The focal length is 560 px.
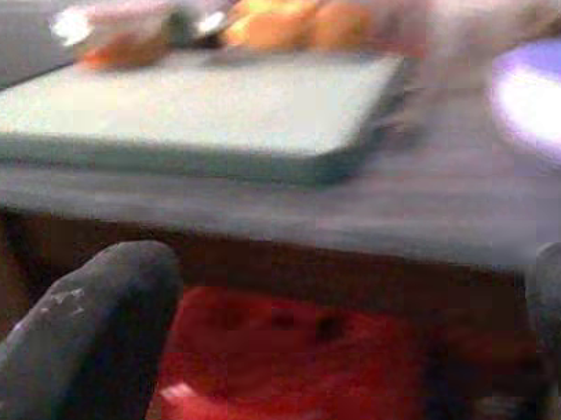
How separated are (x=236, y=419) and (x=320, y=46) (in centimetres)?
41.0

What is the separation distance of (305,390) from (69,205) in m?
0.28

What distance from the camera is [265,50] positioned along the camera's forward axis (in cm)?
62.6

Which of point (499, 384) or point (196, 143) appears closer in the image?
point (196, 143)

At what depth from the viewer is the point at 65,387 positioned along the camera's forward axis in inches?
2.44

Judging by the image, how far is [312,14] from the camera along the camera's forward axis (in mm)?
624

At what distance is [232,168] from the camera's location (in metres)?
0.39

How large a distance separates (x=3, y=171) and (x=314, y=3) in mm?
369

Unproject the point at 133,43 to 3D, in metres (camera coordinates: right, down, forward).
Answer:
(-0.159, -0.180, 0.630)

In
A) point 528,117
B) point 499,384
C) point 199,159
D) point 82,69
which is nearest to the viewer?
point 528,117

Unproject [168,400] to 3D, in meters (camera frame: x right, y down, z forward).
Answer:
(-0.117, 0.200, 0.584)

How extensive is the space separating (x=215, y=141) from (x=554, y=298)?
1.125 ft

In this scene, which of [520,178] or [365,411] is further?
[365,411]

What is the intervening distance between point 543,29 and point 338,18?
0.731ft

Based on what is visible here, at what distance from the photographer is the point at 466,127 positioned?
44.1 centimetres

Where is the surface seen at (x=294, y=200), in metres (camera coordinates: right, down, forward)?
(0.009, -0.006, 0.358)

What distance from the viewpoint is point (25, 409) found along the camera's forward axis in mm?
59

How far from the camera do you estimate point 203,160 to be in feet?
1.31

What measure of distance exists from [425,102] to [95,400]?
0.47 meters

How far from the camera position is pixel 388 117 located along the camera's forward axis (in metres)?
0.46

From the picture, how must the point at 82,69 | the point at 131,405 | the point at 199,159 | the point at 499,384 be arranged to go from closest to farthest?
the point at 131,405 → the point at 199,159 → the point at 82,69 → the point at 499,384

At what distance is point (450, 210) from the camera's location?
333 mm

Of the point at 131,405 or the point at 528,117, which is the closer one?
the point at 131,405
